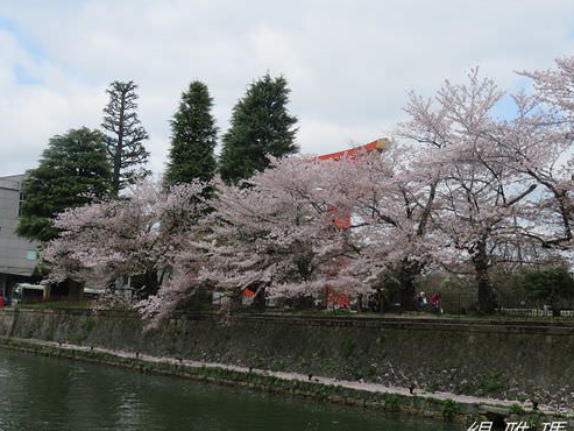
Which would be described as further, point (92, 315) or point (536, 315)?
point (92, 315)

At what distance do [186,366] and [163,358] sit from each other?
12.7 ft

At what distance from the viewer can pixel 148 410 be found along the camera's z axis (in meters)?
17.1

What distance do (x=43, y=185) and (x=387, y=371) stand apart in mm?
28765

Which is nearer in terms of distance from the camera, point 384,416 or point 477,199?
point 384,416

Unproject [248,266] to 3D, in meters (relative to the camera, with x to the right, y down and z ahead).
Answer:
(-1.41, 1.85, 25.05)

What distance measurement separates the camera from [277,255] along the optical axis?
24905 millimetres

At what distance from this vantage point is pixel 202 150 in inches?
1384

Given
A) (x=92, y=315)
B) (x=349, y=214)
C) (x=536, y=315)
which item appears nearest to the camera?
(x=536, y=315)

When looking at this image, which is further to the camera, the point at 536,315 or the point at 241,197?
the point at 241,197

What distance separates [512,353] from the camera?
17911 mm

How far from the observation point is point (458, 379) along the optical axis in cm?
1851

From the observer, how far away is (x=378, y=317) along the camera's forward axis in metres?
22.0

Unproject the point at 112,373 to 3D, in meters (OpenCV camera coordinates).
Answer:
(-6.72, 6.07, 26.37)

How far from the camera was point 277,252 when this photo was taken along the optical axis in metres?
25.1

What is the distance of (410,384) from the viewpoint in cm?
1938

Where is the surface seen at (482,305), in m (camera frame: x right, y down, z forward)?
(6.06, 2.80, 21.37)

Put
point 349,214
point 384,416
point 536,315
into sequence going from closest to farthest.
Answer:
point 384,416, point 536,315, point 349,214

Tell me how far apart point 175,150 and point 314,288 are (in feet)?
49.7

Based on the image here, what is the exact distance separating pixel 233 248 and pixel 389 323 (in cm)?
726

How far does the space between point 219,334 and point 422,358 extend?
1031 cm

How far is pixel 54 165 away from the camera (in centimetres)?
4232

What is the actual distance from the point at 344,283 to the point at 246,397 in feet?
15.7
